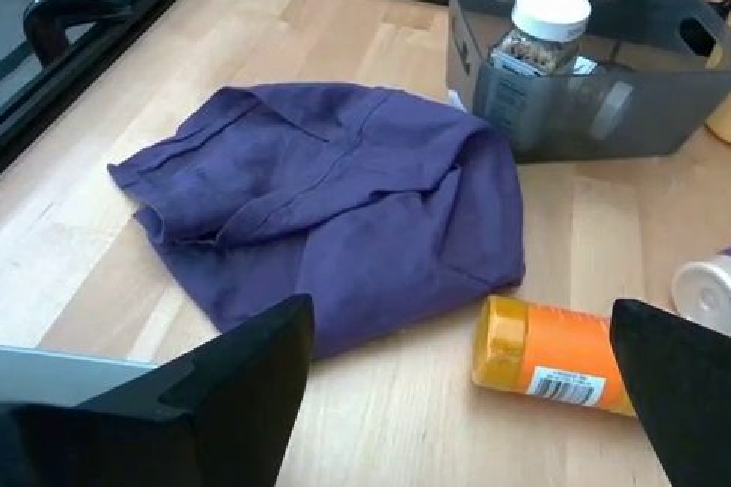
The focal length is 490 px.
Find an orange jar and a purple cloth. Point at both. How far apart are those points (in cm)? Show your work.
Orange jar: at (544, 358), depth ≈ 23.1 cm
Purple cloth: at (327, 190), depth ≈ 31.5 cm
Offset across the image ≈ 14.5 cm
Depth offset = 31.5 − 23.1 = 8.4 cm
Straight-line distance = √(offset across the image² + depth offset²) = √(14.5² + 8.4²) = 16.8 cm
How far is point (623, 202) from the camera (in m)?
0.352
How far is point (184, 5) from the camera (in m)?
0.456
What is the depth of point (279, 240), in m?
0.302
